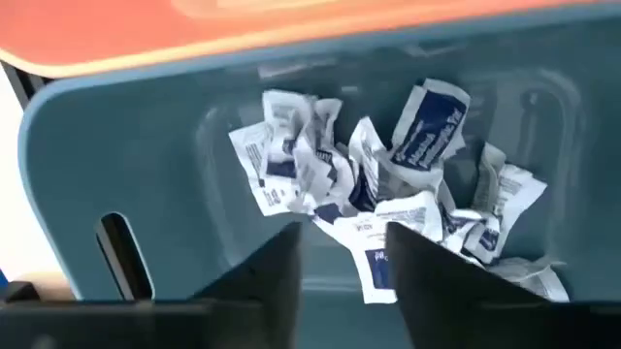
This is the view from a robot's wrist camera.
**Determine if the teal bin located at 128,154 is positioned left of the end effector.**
Yes.

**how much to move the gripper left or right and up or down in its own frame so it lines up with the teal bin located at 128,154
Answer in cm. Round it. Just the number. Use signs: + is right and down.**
(-9, -2)

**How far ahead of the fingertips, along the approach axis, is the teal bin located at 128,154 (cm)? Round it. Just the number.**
3

